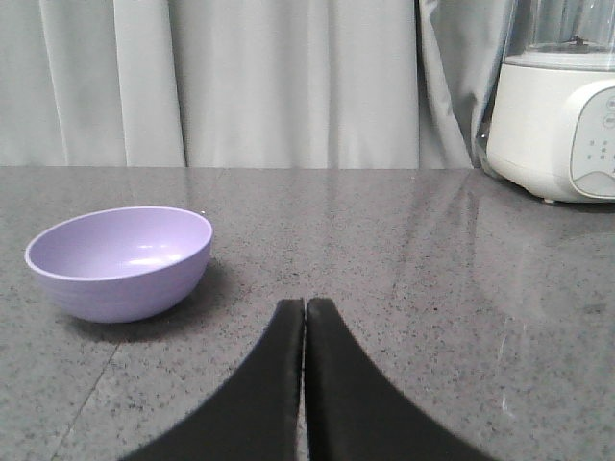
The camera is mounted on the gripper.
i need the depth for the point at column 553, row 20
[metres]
0.681 m

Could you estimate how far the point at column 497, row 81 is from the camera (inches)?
28.9 in

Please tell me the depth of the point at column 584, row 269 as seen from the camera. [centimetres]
45.3 cm

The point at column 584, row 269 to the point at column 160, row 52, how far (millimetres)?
611 mm

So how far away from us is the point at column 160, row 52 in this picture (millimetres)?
704 mm

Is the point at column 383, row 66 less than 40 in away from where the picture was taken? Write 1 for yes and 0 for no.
1

